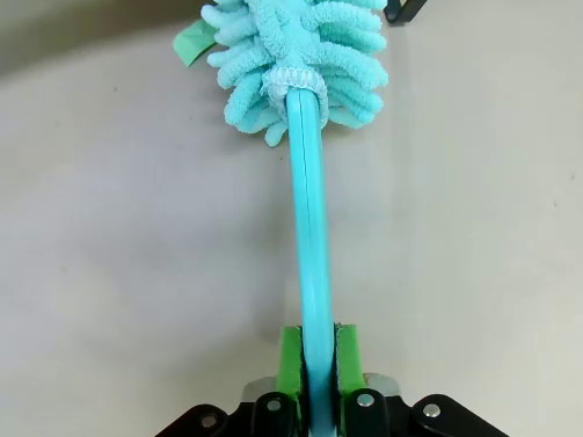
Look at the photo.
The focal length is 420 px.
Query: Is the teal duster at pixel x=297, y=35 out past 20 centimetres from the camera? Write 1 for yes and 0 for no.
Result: 0
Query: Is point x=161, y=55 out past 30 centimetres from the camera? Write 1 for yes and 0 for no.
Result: 0
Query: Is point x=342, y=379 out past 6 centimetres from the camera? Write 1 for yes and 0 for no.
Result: 1
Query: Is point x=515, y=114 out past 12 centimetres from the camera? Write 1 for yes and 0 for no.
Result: 1
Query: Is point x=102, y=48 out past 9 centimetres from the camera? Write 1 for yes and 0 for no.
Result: 1
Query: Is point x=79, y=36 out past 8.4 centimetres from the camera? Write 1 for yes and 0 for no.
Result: 1
